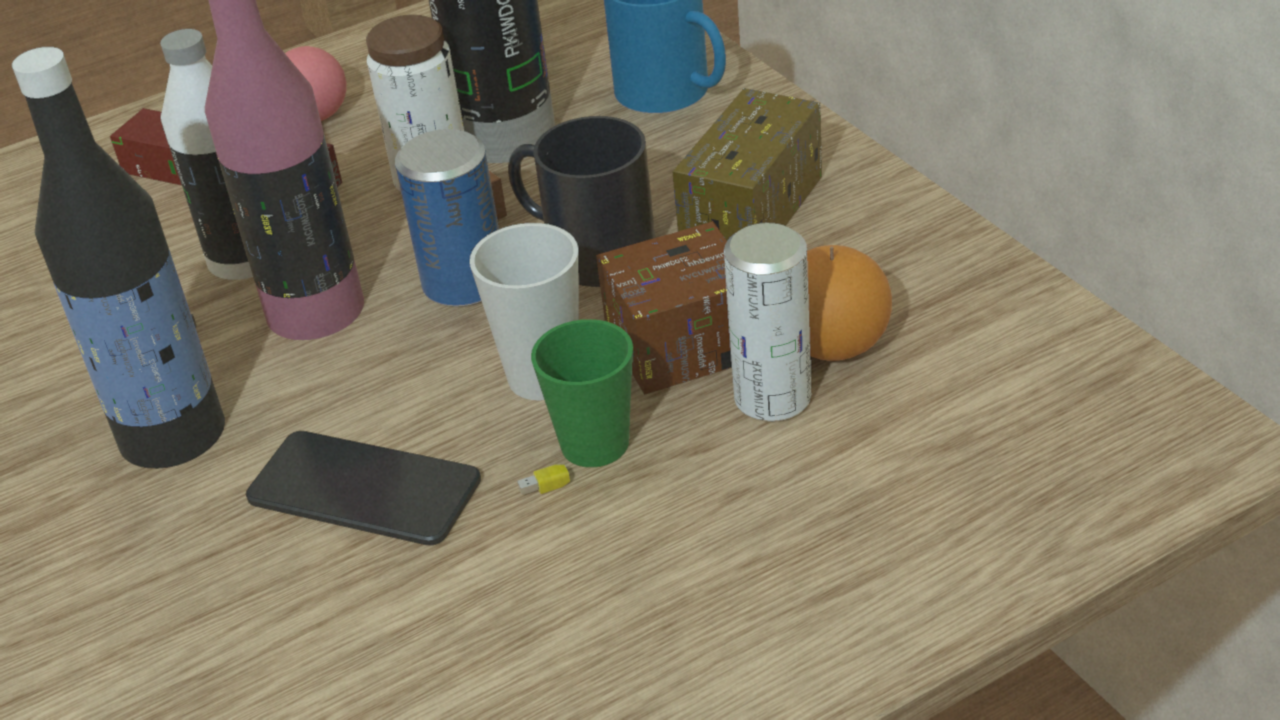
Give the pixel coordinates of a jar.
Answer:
(411, 81)

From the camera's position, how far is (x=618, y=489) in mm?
1114

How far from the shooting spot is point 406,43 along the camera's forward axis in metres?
1.31

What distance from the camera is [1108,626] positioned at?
1.73 metres

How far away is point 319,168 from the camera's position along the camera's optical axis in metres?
1.19

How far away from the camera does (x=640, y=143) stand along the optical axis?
126.4 centimetres

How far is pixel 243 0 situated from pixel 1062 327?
608mm

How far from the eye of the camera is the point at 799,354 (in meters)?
1.12

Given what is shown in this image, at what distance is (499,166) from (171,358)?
1.293 feet

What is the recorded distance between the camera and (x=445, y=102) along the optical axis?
4.417ft

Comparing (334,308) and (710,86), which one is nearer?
(334,308)

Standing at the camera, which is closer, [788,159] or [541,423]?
[541,423]

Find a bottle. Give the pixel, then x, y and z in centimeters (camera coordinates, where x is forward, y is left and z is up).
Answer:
(117,282), at (106.9, 33.1, 4.9)

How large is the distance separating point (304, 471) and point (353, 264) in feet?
0.64

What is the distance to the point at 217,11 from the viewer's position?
1117 mm

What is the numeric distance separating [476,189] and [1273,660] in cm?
84.1

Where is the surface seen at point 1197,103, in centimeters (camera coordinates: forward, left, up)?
(131.4, -43.4, 20.0)

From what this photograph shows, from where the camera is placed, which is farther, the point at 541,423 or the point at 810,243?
the point at 810,243

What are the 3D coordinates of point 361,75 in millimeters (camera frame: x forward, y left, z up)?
(1564, 258, 264)
